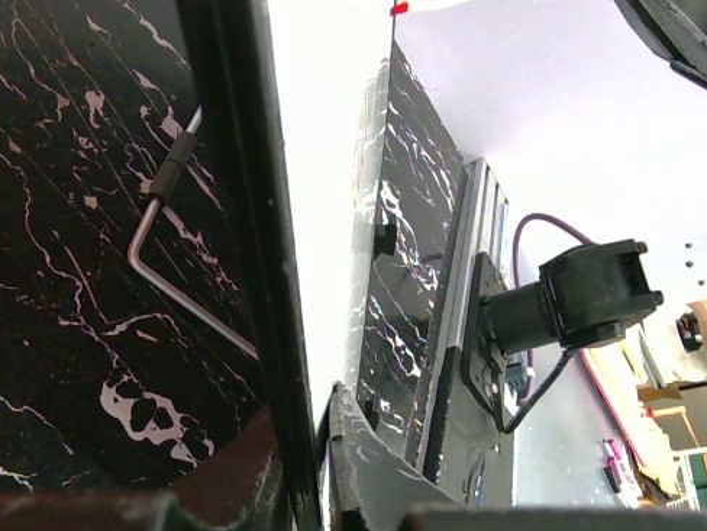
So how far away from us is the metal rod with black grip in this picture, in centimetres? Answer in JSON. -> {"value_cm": 29.9}
